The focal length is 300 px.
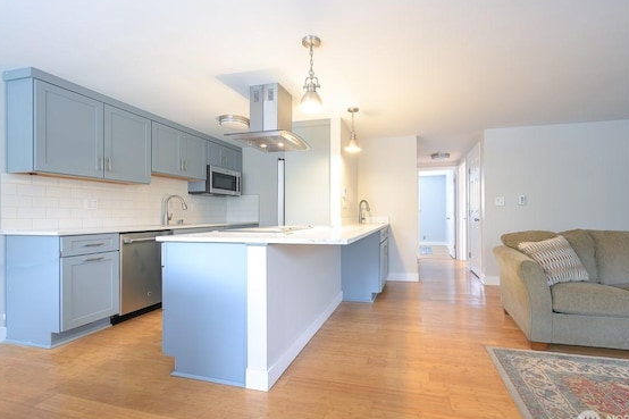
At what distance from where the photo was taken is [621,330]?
1927mm

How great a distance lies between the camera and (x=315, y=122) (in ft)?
12.0

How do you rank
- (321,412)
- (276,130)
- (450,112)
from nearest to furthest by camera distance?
(321,412) < (276,130) < (450,112)

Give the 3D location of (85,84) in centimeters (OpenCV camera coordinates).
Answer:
(-194, -106, 269)

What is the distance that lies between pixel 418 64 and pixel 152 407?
8.87ft

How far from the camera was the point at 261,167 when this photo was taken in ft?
15.8

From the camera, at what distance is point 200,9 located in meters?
1.68

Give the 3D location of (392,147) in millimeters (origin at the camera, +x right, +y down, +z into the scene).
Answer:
(1168, -930, 4408)

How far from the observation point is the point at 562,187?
3.66m

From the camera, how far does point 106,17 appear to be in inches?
70.1

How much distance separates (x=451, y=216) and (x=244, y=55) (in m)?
6.48

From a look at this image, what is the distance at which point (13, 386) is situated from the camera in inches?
72.6

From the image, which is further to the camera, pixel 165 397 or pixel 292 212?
pixel 292 212

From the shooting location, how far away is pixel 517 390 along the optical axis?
1597mm

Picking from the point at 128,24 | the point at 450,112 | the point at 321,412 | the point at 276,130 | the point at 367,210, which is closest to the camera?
the point at 321,412

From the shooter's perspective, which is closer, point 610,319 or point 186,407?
point 186,407

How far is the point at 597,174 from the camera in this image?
3.55m

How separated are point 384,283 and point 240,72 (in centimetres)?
288

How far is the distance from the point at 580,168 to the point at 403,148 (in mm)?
2217

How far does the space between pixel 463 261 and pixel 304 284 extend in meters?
4.73

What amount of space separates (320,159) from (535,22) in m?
2.33

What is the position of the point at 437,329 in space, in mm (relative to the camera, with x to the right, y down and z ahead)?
(1050, 1020, 2495)

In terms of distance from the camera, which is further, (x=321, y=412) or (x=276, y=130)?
(x=276, y=130)
